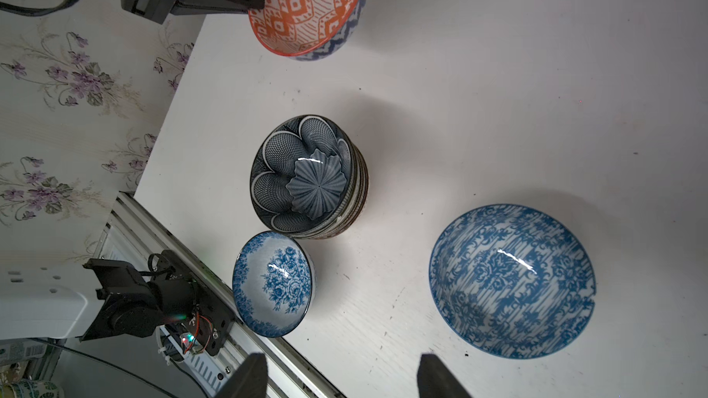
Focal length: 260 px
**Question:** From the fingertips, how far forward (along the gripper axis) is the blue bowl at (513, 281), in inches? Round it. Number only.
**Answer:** 5

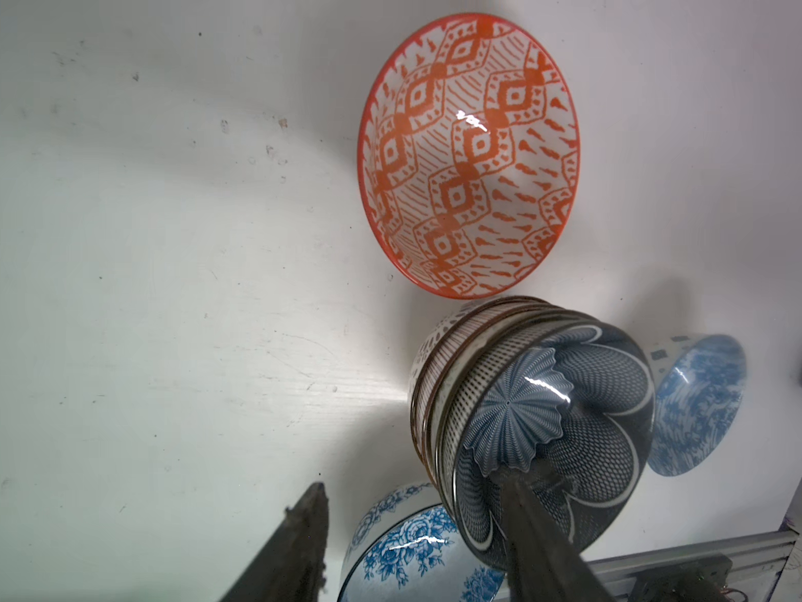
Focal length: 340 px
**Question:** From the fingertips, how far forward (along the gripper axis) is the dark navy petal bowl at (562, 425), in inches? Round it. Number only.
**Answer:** 3

